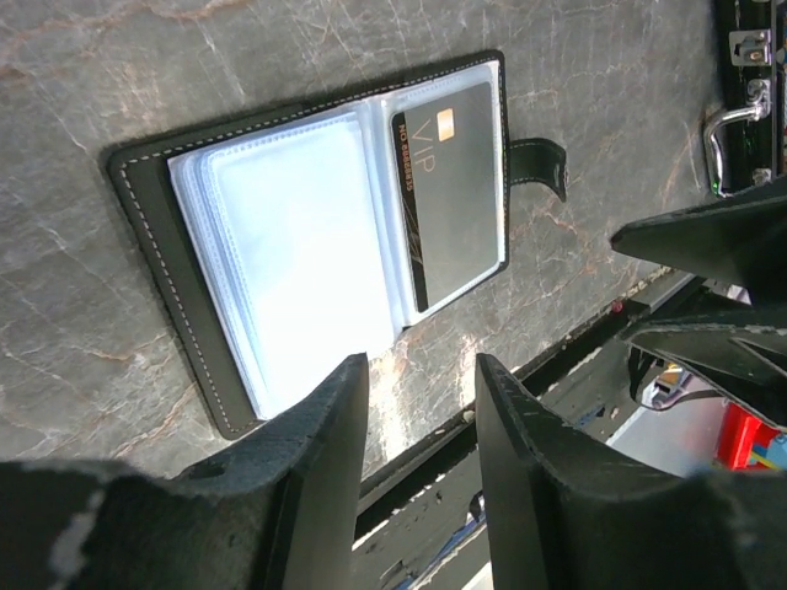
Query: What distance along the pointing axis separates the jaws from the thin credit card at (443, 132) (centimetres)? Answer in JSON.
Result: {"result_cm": 9.8}
